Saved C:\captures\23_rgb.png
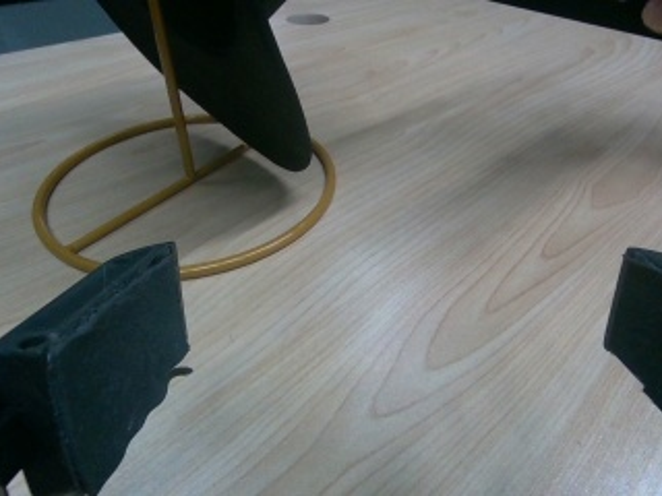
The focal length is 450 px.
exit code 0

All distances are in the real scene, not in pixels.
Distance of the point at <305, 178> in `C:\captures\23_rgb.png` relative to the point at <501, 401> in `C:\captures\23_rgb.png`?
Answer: ~16.1cm.
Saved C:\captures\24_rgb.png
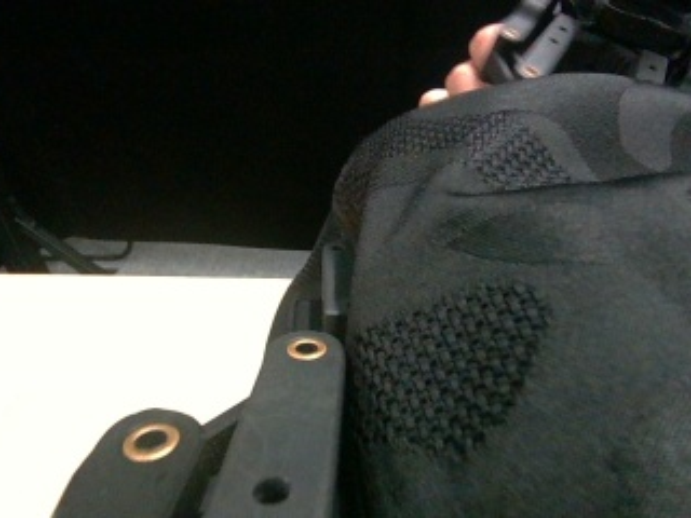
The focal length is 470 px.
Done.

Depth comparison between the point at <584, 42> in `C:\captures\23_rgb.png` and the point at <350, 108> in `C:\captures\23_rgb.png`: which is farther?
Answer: The point at <584, 42> in `C:\captures\23_rgb.png`.
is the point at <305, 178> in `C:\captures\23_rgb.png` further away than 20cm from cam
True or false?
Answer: True.
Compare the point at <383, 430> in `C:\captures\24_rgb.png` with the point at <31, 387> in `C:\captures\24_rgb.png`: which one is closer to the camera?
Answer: The point at <383, 430> in `C:\captures\24_rgb.png`.
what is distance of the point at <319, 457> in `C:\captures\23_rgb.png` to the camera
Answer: ~14.0cm.
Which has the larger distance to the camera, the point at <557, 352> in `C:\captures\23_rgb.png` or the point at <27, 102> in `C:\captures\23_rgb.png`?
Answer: The point at <27, 102> in `C:\captures\23_rgb.png`.
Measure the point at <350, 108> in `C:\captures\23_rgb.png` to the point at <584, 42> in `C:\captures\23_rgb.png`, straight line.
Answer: ~31.3cm.
